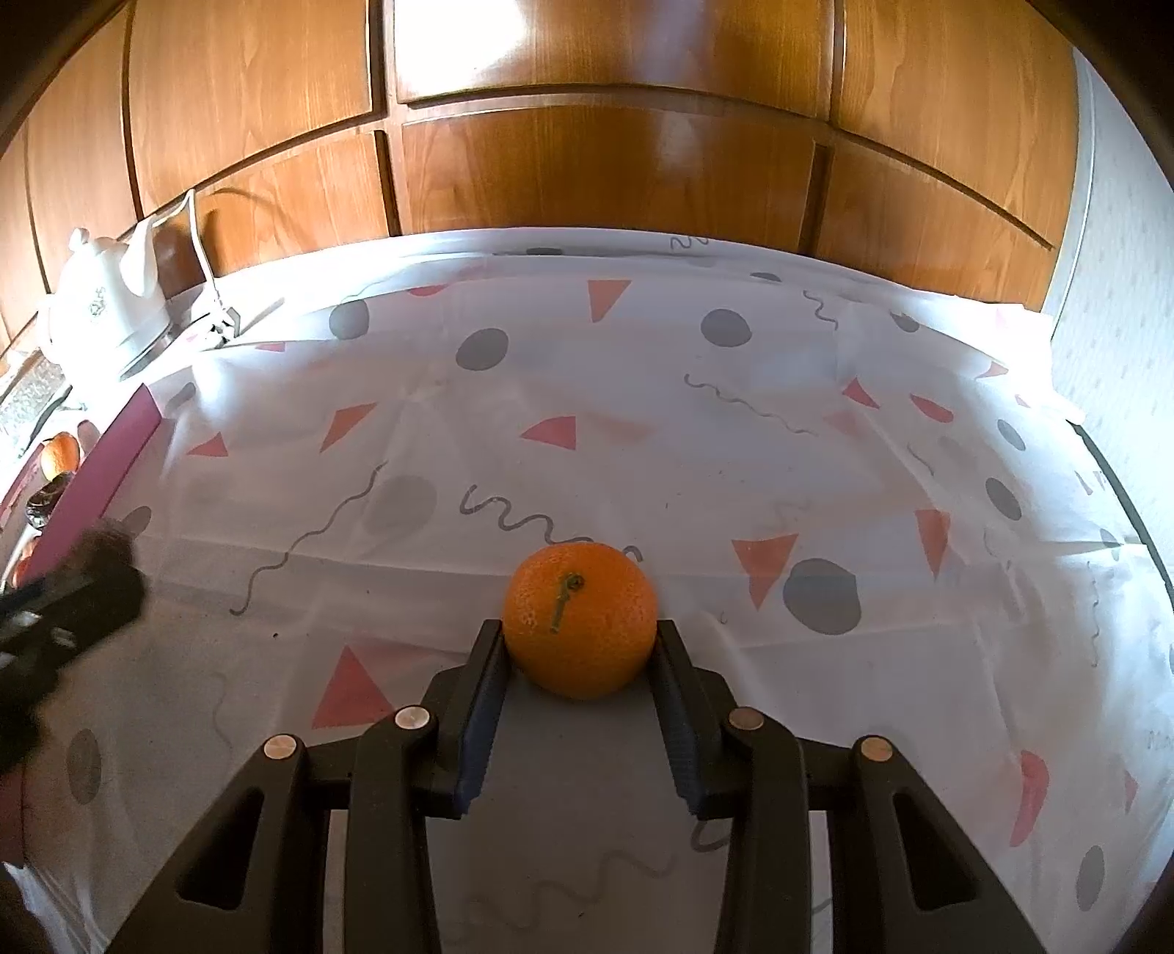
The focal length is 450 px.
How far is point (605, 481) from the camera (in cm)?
16.9
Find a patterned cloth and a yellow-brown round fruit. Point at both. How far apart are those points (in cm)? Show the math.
Patterned cloth: pixel (845, 475), depth ≈ 17.3 cm
Yellow-brown round fruit: pixel (580, 607), depth ≈ 10.1 cm
Gap across the image ≈ 12.3 cm
Depth gap = 17.3 - 10.1 = 7.2 cm
Straight-line distance = √(gap across the image² + depth gap²) = √(12.3² + 7.2²) = 14.3 cm
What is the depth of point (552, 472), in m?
0.171
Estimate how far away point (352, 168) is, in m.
0.288
